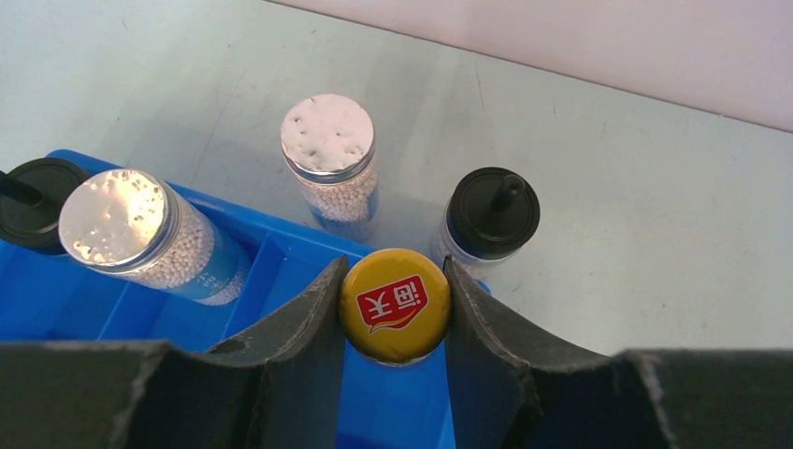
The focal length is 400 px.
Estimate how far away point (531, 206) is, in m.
0.28
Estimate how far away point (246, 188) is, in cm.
38.7
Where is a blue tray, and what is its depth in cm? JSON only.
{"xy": [64, 303], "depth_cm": 34.1}
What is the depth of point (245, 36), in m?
0.44
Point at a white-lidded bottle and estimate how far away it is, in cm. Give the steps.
Position in the image: (325, 126)
Endpoints: (292, 171), (375, 164)
Size in pixels = sqrt((375 - 292)**2 + (171 - 164)**2) = 83 px
Actual size ~ 5.1 cm
Depth = focal length * actual size / size in pixels = 400 * 5.1 / 83 = 24.6 cm
